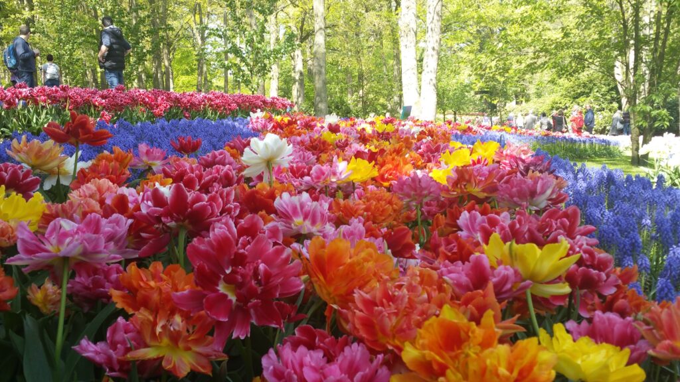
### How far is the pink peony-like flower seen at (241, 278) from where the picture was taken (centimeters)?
61 centimeters.

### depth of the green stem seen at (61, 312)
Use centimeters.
65 centimeters.

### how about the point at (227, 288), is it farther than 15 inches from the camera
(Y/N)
Y.

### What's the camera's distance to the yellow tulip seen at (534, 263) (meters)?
0.64 meters.

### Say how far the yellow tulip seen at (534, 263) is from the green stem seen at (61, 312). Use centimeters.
43 centimeters.

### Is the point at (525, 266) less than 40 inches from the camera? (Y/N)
Y.

